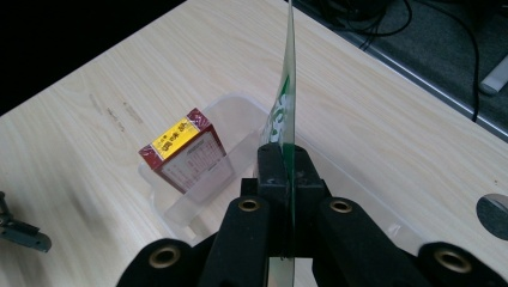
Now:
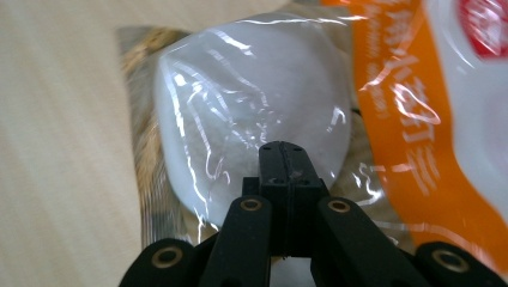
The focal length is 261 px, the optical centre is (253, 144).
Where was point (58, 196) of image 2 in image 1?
out of view
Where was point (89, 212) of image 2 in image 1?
out of view
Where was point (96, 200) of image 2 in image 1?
out of view
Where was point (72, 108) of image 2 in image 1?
out of view
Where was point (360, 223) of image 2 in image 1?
on the gripper
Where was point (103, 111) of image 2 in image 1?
out of view
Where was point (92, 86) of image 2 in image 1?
out of view
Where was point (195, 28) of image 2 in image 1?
out of view
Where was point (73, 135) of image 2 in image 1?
out of view
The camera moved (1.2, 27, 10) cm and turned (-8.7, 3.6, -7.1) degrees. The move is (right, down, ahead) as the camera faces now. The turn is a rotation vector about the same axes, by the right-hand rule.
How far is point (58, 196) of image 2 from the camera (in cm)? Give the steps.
Match in image 1: out of view, so can't triangulate
Estimated depth ≈ 12.7 cm
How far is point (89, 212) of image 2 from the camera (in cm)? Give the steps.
Match in image 1: out of view, so can't triangulate
Estimated depth ≈ 12.5 cm
